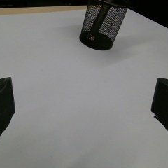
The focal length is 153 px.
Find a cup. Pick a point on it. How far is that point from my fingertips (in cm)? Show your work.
Where the fingertips would meet: pixel (87, 86), depth ≈ 11.2 cm
Cup: pixel (103, 22), depth ≈ 30.2 cm
Ahead = object depth - fingertip depth = 30.2 - 11.2 = 19.0 cm
Right of the fingertips ≈ 5.1 cm
Down from the fingertips ≈ -12.6 cm
Distance = sqrt(ahead^2 + right^2 + down^2) = sqrt(19.0^2 + 5.1^2 + (-12.6)^2) = 23.4 cm
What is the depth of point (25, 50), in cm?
28.9
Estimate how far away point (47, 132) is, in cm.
17.8
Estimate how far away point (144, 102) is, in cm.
25.0
